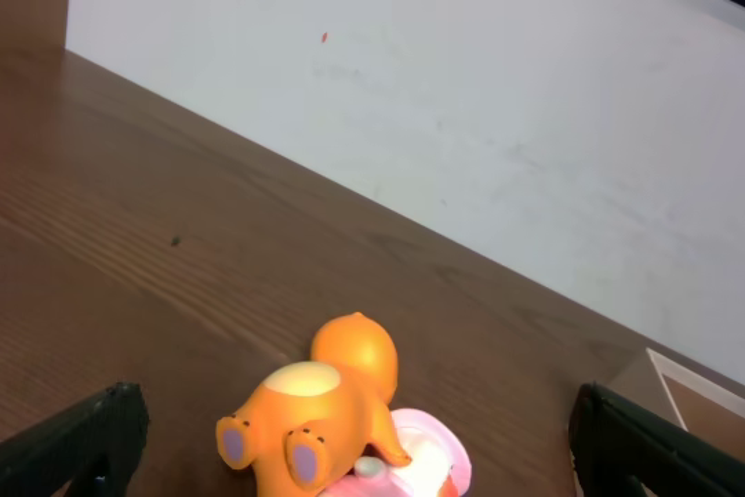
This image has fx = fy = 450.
Q: Robot hand: nearer to the box seen at [707, 394] or to the orange toy seen at [322, 406]?
A: The orange toy
